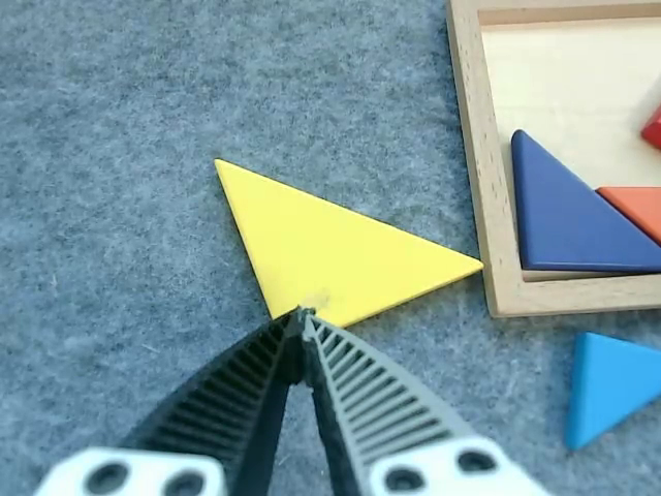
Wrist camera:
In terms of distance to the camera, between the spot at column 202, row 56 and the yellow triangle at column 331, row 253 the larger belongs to the spot at column 202, row 56.
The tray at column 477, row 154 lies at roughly 6.1 inches from the camera.
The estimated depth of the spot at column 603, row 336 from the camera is 5.5 inches.
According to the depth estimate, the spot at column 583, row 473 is 5.4 inches from the camera.
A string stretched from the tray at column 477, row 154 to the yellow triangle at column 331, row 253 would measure 2.4 inches.
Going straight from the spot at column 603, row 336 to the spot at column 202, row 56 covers 6.6 inches.
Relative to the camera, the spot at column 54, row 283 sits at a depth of 6.1 inches.
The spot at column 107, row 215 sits 6.3 inches from the camera.
